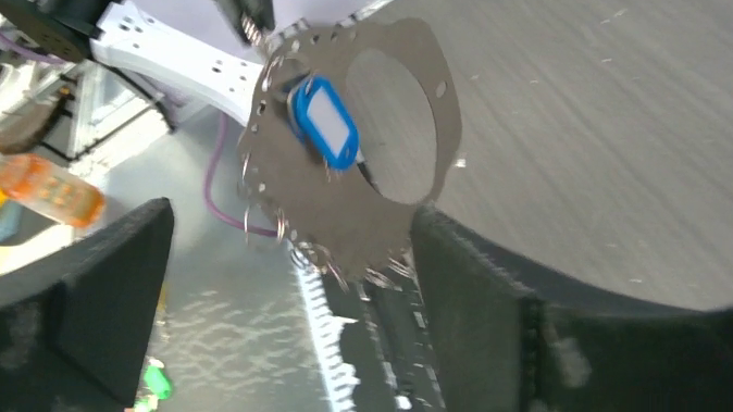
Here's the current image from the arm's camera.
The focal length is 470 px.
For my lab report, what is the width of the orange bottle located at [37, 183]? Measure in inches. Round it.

Edge to edge, the orange bottle located at [37, 183] spans 3 inches.

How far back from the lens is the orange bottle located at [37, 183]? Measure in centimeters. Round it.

The range from the camera to the orange bottle located at [37, 183] is 74 centimeters.

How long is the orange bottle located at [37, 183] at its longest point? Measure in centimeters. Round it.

At its longest, the orange bottle located at [37, 183] measures roughly 17 centimeters.

